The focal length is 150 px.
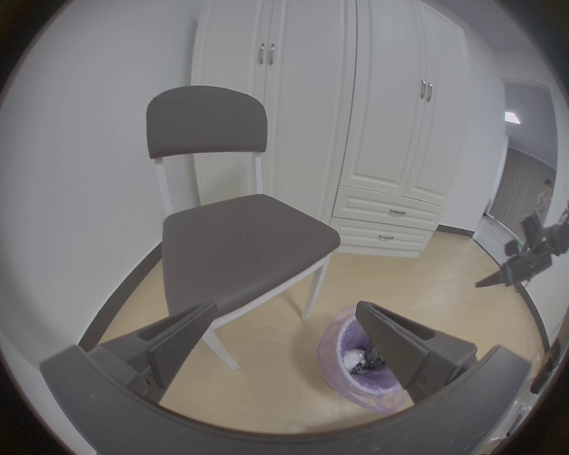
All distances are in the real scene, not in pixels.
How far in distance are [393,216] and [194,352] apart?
3.877 feet

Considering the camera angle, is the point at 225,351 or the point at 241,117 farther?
the point at 241,117

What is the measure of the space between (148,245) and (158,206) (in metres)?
0.233

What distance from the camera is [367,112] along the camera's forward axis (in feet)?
1.829

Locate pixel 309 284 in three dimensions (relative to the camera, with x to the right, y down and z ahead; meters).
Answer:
(0.129, 0.294, 0.765)

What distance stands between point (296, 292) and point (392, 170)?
806mm

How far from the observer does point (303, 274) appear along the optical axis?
0.347 metres

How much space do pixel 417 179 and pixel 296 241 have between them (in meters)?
0.860

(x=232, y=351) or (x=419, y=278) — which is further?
(x=419, y=278)

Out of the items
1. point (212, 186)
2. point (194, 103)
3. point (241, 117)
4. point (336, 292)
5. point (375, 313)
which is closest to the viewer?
point (375, 313)

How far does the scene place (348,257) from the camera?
0.963m

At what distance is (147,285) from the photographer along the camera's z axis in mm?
617

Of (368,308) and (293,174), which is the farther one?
(293,174)

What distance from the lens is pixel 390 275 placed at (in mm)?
825

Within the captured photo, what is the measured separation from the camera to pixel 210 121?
0.366 m

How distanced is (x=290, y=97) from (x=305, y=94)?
0.221 ft

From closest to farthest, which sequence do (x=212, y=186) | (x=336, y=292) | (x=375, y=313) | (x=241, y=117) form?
(x=375, y=313), (x=241, y=117), (x=336, y=292), (x=212, y=186)

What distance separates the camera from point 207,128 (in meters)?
0.371

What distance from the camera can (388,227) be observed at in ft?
2.780

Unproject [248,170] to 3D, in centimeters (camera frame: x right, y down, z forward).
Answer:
(-18.7, -29.3, 75.4)

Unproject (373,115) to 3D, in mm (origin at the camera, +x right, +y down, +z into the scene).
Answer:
(415, -527, 559)

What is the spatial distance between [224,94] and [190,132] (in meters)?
0.161

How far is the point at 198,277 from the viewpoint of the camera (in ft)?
0.732
